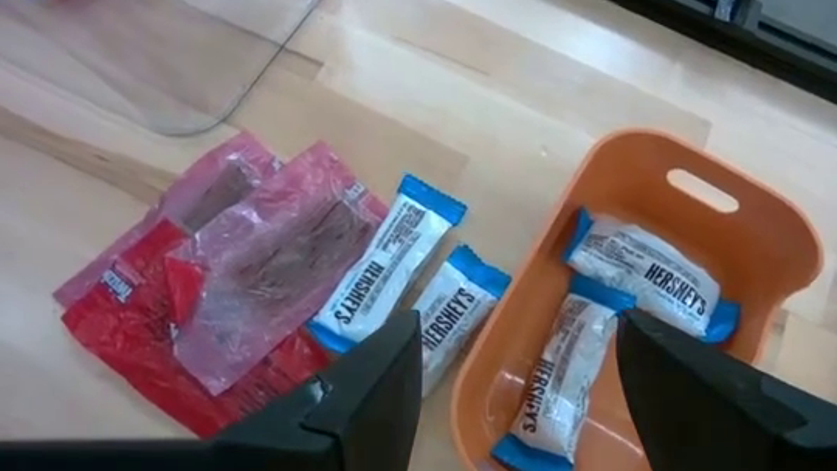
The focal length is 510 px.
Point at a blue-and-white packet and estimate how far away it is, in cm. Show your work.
Position in the image: (428, 213)
Endpoints: (334, 349), (437, 190)
Span in the image = sqrt((437 - 334)^2 + (349 - 190)^2) = 189 px
Actual span: about 8.7 cm
Depth = focal length * actual span / span in the image = 510 * 8.7 / 189 = 23.5 cm
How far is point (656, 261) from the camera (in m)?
0.23
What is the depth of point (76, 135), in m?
0.25
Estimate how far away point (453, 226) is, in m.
0.24
